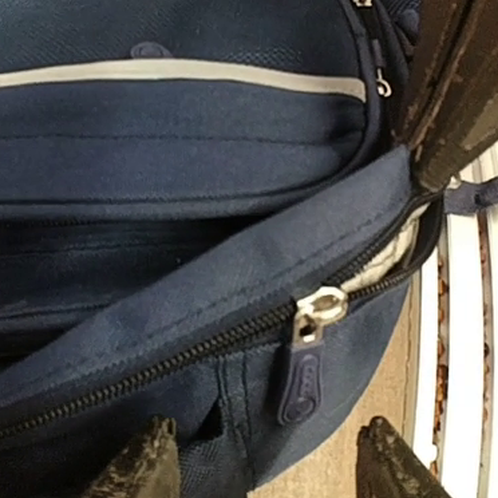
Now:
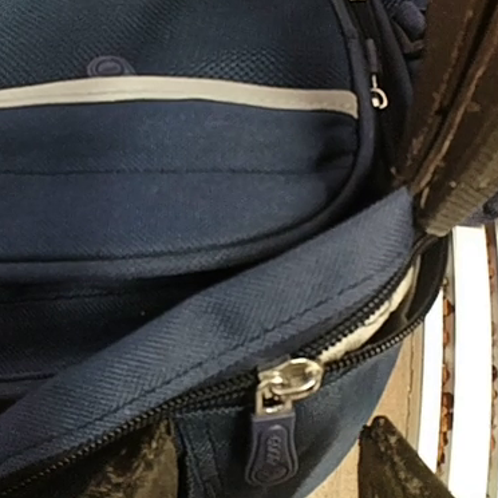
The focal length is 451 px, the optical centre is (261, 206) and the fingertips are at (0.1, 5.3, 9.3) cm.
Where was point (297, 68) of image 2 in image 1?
[313, 59]
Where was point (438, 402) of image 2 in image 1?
[434, 375]
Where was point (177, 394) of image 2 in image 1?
[223, 318]
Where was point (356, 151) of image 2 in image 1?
[365, 128]
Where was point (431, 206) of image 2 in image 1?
[425, 161]
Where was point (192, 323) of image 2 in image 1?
[235, 255]
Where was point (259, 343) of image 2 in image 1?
[294, 273]
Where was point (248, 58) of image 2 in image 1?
[270, 49]
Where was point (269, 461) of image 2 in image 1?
[302, 393]
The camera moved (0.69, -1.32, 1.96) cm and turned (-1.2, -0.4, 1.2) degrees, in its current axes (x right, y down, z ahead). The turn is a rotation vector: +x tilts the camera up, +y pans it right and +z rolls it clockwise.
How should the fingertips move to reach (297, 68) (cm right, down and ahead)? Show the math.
In image 1: (313, 59)
Lens distortion: too large to triangulate
Depth ~ 13.5 cm
Right of the camera ~ 1.1 cm
Down from the camera ~ -4.3 cm
From the fingertips = (right, down, depth) - fingertips = (1.1, -4.3, 13.5) - (0.1, 5.3, 9.3) = (1.0, -9.6, 4.2) cm
Between the fingers? no
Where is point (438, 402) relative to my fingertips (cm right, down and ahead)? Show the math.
In image 1: (434, 375)
Lens distortion: too large to triangulate
Depth ~ 17.7 cm
Right of the camera ~ 7.9 cm
Down from the camera ~ 8.7 cm
From the fingertips = (right, down, depth) - fingertips = (7.9, 8.7, 17.7) - (0.1, 5.3, 9.3) = (7.8, 3.4, 8.4) cm
Between the fingers? no
